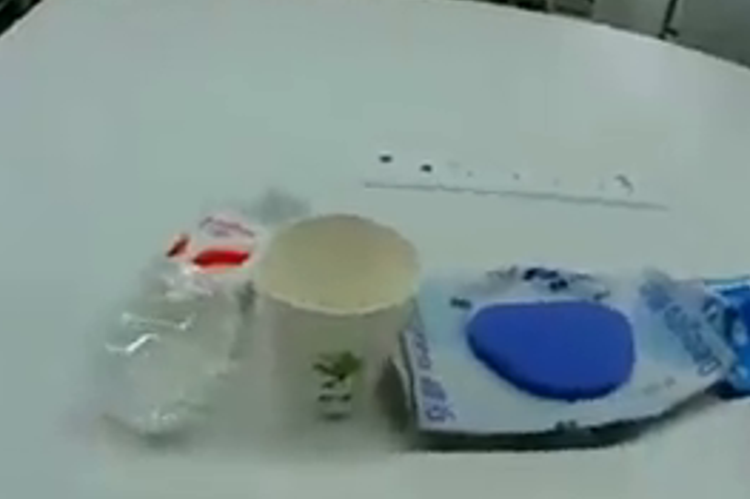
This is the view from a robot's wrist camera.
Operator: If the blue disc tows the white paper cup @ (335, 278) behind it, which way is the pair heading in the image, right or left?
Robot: right
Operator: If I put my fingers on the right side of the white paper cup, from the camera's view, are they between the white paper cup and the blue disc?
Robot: yes
